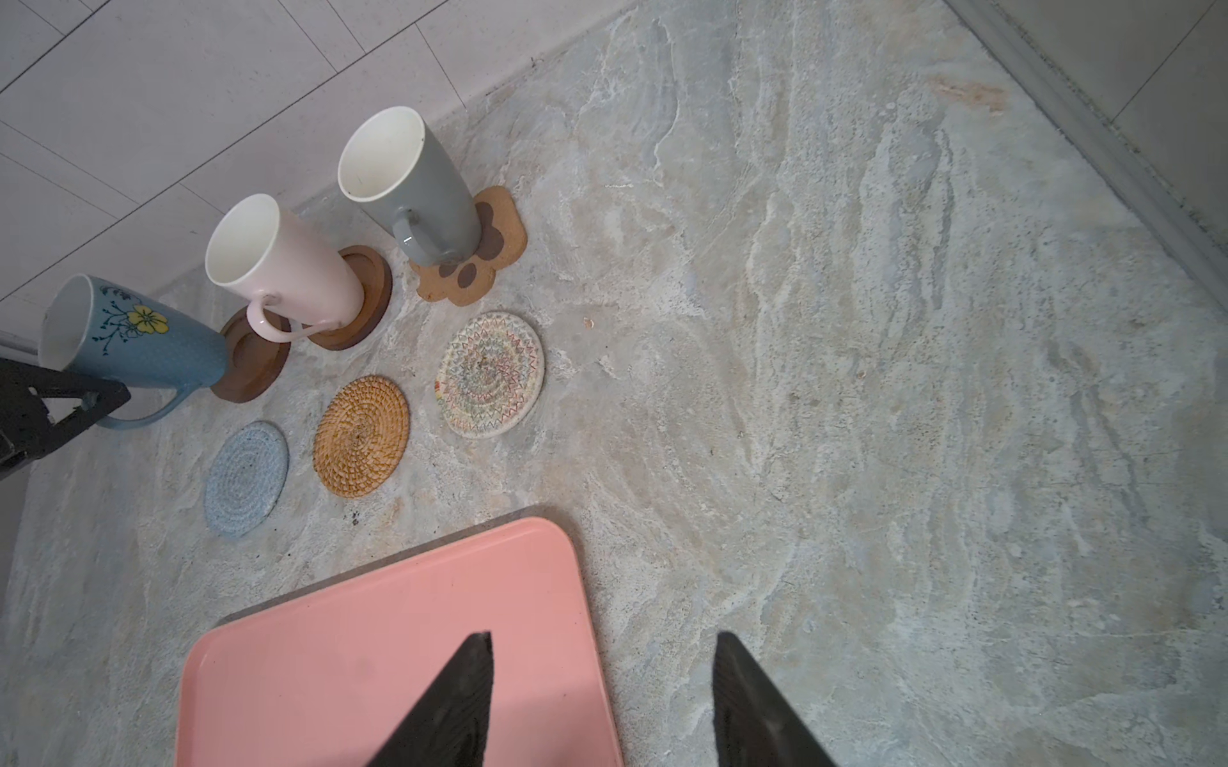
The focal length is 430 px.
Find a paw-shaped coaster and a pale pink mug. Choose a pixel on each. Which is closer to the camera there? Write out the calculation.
Paw-shaped coaster: at (458, 283), depth ≈ 41.0 cm
Pale pink mug: at (270, 259), depth ≈ 34.3 cm
Compare the depths: 34.3 < 41.0
Closer: pale pink mug
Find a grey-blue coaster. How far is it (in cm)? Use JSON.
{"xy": [249, 470], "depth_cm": 43.3}
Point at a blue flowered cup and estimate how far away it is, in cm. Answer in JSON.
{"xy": [112, 333], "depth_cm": 35.1}
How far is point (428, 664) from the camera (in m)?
0.325
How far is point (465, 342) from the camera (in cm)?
38.8
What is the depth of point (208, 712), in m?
0.377
